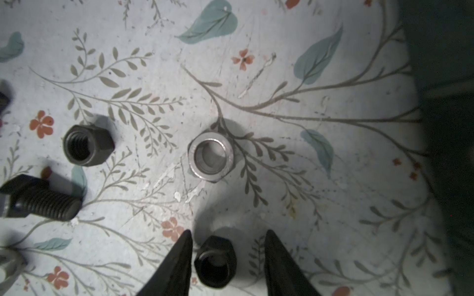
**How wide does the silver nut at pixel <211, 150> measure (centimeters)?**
To grasp the silver nut at pixel <211, 150>, the gripper must open about 2.3 cm.

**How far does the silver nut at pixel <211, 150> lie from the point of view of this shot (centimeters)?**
Measured from the camera, the silver nut at pixel <211, 150> is 9.6 cm away.

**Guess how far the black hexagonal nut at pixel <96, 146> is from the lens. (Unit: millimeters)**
Along the camera's viewing axis, the black hexagonal nut at pixel <96, 146> is 91 mm out.

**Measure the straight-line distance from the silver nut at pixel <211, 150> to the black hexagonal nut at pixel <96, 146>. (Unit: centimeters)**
The straight-line distance between the silver nut at pixel <211, 150> and the black hexagonal nut at pixel <96, 146> is 6.3 cm.

